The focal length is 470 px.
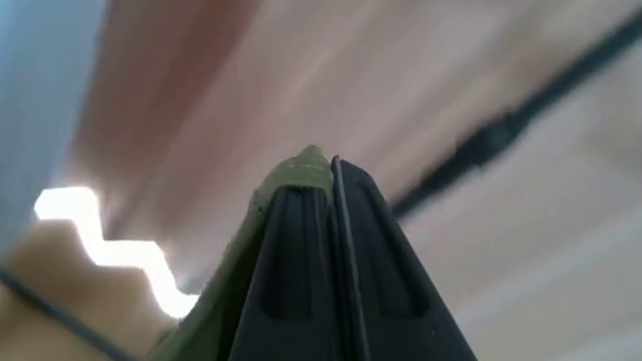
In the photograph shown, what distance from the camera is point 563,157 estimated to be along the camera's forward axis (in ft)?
2.424

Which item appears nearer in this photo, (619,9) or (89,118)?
(619,9)

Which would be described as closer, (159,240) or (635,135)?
(635,135)

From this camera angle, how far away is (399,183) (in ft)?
2.620

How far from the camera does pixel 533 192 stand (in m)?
0.781

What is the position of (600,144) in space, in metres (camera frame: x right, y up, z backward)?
(0.419, 0.053, -0.718)

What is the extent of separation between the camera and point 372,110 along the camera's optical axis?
0.735 meters

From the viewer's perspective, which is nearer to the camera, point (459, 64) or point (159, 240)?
point (459, 64)

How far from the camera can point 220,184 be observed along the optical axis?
876mm

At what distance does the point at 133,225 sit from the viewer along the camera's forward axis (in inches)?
39.27

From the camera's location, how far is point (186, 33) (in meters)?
0.721

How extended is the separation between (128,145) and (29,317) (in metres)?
0.356

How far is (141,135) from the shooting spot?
85.3 centimetres

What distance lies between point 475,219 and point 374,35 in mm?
372

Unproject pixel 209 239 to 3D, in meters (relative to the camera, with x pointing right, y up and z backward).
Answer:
(-0.234, -0.125, -0.971)

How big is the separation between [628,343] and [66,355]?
97.1cm

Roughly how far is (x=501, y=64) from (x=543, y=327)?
0.485 m

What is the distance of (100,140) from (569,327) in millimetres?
927

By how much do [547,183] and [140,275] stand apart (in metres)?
0.810

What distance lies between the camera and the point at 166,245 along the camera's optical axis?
1.009 m

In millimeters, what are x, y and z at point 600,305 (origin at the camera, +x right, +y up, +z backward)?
(467, -210, -792)
